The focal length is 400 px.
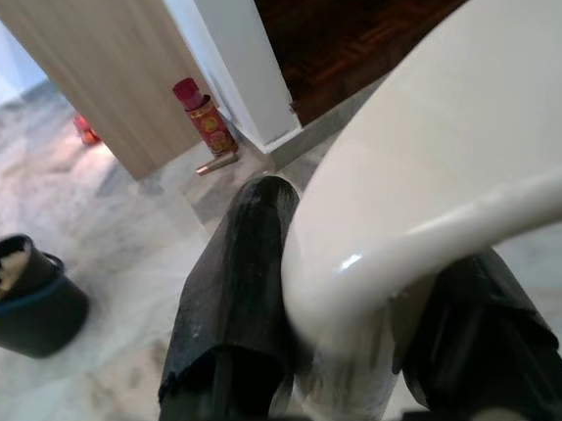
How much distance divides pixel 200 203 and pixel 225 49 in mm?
528

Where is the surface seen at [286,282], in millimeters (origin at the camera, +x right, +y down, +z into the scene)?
(1, 11, 62)

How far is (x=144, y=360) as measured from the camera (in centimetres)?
100.1

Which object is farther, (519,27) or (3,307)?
(3,307)

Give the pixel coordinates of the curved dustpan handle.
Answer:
(442, 162)

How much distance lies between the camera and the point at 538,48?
0.196 ft

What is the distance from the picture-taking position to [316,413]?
2.99 inches

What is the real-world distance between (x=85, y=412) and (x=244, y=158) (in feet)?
2.838

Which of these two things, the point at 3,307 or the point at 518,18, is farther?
the point at 3,307

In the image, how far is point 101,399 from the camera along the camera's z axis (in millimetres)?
973

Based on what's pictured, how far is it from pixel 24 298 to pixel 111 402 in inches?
12.86

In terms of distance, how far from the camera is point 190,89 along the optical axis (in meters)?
1.281

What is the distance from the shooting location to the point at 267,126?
1.186 m

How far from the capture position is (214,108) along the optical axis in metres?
1.321

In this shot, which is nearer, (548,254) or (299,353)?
(299,353)

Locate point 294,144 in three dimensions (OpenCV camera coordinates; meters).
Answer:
(0.041, -0.206, 1.239)

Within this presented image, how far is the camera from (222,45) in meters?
0.991

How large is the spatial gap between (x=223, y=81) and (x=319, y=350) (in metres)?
1.186
